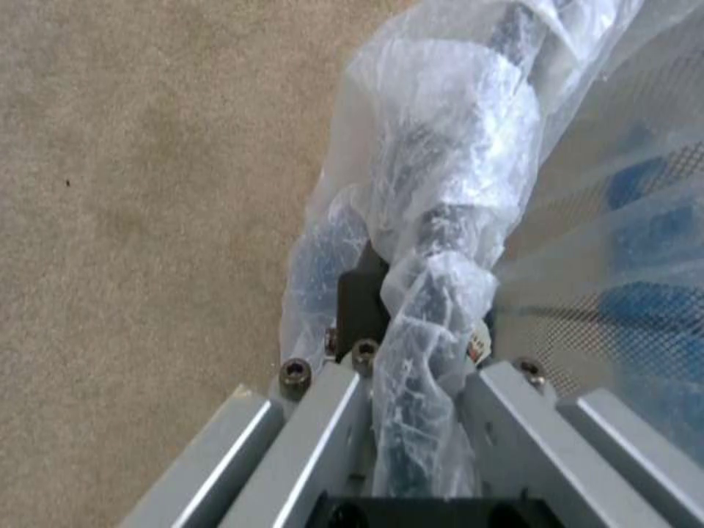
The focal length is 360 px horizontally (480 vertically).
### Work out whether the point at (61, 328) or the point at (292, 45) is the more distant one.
The point at (292, 45)

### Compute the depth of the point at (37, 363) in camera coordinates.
Roughly 321 millimeters

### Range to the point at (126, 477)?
Roughly 332 millimeters

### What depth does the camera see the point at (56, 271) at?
Roughly 333 millimeters

